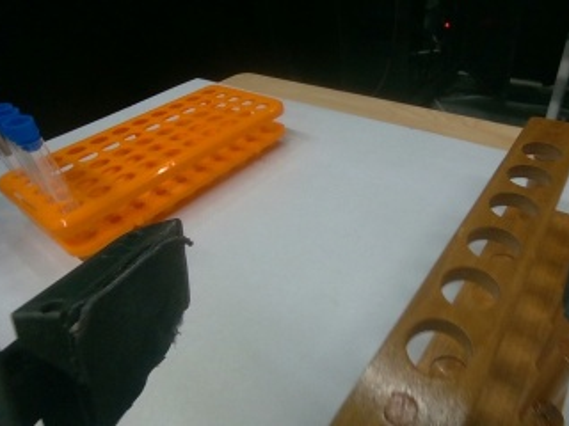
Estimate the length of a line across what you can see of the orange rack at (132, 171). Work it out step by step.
True span ~ 23.7 cm
Edges: (33, 221), (282, 108)
Span in pixels = sqrt((282 - 33)**2 + (221 - 108)**2) = 273 px
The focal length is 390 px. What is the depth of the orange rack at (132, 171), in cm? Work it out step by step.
Depth = focal length * true span / span in pixels = 390 * 23.7 / 273 = 33.9 cm
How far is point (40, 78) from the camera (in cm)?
96.8
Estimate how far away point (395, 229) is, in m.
0.309
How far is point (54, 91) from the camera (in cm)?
100.4
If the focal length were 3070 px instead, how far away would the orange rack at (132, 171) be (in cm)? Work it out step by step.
Depth = focal length * true span / span in pixels = 3070 * 23.7 / 273 = 266.5 cm
